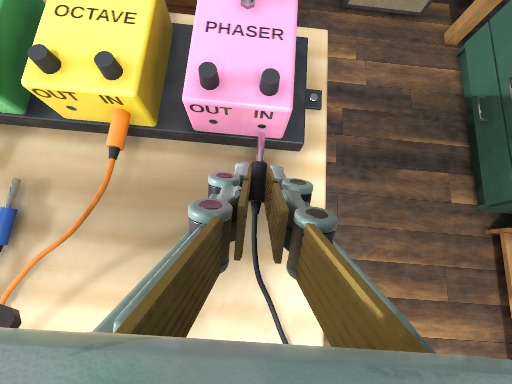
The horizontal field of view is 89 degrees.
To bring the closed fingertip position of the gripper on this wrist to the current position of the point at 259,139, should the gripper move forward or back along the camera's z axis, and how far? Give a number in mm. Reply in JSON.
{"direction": "forward", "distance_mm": 31}

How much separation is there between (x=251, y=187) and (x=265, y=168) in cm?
2.1

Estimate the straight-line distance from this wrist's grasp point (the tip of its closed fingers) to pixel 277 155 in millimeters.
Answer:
94

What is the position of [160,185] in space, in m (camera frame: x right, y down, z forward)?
(-0.098, -0.007, 0.269)

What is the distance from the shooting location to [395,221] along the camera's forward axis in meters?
1.099

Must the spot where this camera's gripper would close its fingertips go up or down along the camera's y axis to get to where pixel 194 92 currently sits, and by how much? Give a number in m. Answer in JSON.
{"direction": "up", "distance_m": 0.079}

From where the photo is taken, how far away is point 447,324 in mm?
1018

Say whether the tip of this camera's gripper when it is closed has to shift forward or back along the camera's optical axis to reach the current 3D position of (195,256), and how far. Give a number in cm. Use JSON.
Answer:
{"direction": "back", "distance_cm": 11.1}

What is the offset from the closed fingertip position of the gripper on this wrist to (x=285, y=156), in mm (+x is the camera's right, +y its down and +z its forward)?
(30, -38, 83)

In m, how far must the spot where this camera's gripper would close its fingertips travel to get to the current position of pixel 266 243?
0.081

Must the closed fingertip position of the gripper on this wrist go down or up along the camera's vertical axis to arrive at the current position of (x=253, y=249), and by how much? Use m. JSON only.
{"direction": "down", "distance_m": 0.047}

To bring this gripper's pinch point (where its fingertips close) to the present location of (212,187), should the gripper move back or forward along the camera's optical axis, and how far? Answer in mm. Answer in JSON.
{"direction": "back", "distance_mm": 34}

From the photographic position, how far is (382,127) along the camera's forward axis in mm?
1196

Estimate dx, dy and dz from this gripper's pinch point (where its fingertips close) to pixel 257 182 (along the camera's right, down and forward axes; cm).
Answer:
(-0.1, -0.8, 1.8)

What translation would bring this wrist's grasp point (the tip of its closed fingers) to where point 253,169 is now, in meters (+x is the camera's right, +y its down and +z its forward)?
(-0.004, -0.019, 0.022)

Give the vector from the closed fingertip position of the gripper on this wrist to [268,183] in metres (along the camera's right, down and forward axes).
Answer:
(0.008, -0.006, -0.004)

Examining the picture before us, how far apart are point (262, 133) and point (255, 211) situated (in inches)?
2.77

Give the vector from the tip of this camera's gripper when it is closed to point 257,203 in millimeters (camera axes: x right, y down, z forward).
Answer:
(-1, 10, 16)

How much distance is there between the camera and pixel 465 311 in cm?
103.2
